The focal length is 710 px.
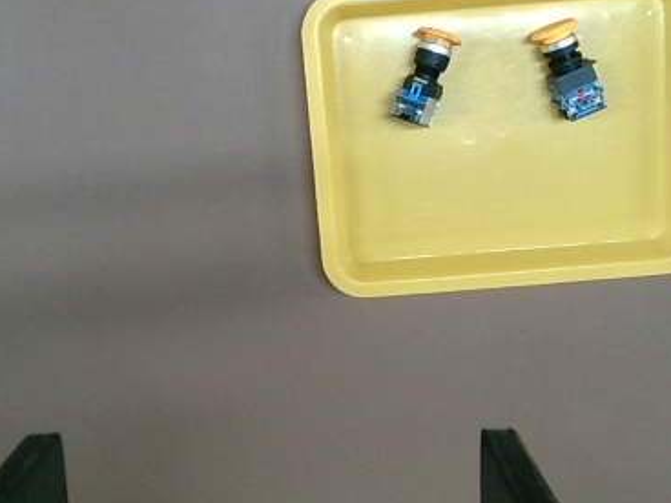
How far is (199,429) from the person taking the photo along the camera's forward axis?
0.68 meters

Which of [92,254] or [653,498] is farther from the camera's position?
[653,498]

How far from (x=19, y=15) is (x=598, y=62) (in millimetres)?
500

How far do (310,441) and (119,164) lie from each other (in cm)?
31.4

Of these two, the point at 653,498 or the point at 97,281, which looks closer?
the point at 97,281

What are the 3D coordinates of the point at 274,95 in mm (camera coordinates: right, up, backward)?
(-53, 135, -602)

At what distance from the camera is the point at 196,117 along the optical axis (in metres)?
0.61

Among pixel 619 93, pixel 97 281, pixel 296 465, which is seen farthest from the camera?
pixel 296 465

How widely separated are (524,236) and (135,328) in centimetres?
36.4

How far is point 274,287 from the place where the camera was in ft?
2.12

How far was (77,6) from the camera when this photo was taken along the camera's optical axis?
58.1 centimetres

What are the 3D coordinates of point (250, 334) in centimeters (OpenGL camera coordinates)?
(-7.9, -7.5, -65.9)

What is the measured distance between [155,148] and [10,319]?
8.50 inches

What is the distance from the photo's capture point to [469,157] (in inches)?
24.27

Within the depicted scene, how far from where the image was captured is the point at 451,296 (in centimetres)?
64.9

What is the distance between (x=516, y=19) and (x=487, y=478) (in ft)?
1.68

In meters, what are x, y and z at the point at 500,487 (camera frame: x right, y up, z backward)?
(0.031, -0.044, -0.137)

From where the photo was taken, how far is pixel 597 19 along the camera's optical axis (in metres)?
0.58

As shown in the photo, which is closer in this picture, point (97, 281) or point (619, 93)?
point (619, 93)

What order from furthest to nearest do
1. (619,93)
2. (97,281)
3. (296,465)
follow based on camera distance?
(296,465) → (97,281) → (619,93)

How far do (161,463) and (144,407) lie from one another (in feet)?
0.20

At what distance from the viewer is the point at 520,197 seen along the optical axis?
24.65 inches

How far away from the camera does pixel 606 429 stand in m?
0.68
